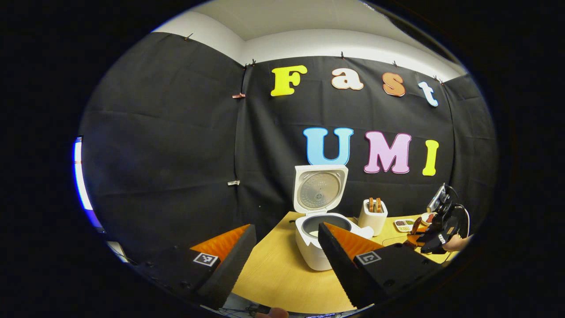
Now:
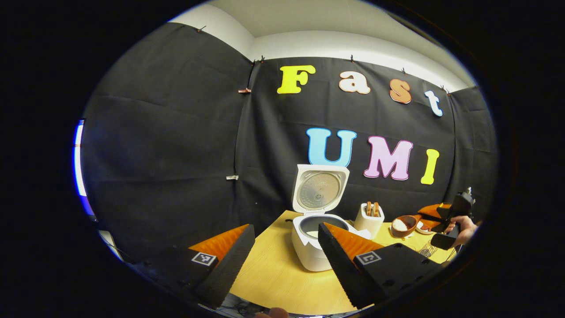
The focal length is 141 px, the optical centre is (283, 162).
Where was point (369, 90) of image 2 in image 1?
[362, 85]
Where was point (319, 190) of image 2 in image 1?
[319, 190]
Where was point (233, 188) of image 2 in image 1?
[235, 193]
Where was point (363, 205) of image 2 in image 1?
[365, 201]
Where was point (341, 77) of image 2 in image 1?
[334, 75]
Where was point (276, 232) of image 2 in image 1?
[280, 233]
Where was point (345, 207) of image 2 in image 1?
[348, 205]
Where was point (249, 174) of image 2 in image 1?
[249, 178]
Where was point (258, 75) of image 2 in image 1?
[251, 79]
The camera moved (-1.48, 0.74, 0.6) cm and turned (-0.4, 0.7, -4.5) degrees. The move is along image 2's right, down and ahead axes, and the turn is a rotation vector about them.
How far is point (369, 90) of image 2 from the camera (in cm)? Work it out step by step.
Match in image 1: (362, 85)
Lens distortion: too large to triangulate
Estimated depth ≈ 73.6 cm
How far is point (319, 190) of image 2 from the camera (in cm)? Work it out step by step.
Match in image 1: (319, 190)
Lens distortion: too large to triangulate
Estimated depth ≈ 49.9 cm
